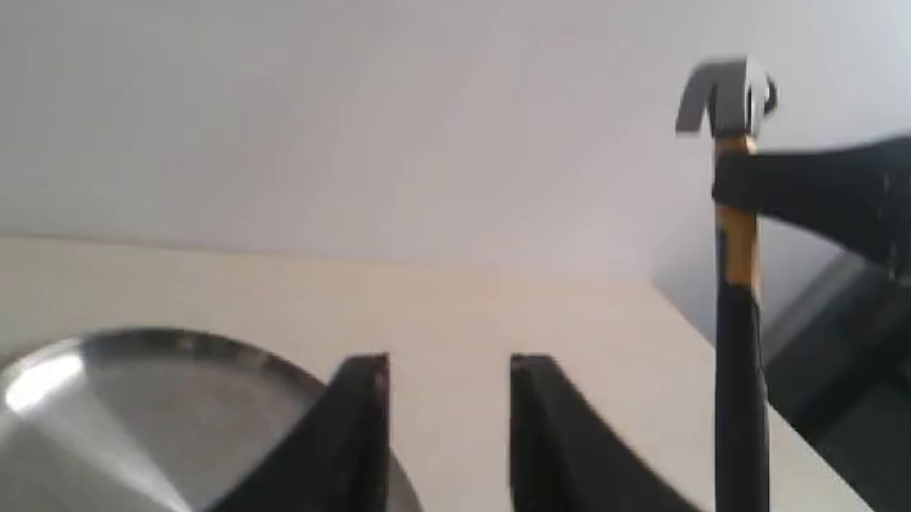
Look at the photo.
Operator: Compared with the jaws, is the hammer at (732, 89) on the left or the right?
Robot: right
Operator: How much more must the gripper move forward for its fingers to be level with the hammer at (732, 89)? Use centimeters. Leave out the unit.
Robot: 22.9
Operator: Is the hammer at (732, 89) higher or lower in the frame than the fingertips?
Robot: higher
